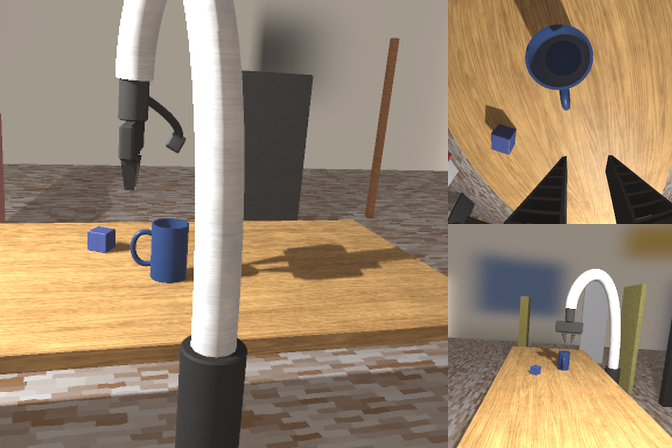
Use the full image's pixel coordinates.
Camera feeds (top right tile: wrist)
To center the mug at pixel 559,59 on the gripper's axis, what sideways and vertical motion is required? -> Just 30 mm to the left and 69 mm up.
Should the TCP slide left or right to align with the block at pixel 503,138? -> Going by the photo, left.
Would moving the gripper 200 mm in its pointing direction leave it still before the mug at pixel 559,59? Write 1 for yes and 0 for no. -> 0
